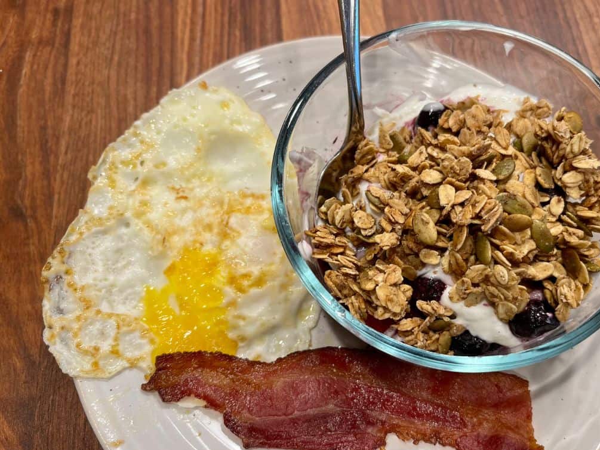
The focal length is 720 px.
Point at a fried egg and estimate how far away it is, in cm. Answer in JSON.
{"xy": [175, 247], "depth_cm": 32.5}
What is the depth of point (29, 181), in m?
0.35
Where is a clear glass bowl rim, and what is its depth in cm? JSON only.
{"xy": [417, 352], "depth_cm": 25.7}
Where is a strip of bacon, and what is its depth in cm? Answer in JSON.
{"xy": [357, 401], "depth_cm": 30.5}
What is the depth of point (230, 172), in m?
0.34
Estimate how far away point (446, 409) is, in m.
0.30
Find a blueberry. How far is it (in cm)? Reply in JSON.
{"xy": [534, 320], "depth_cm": 25.7}
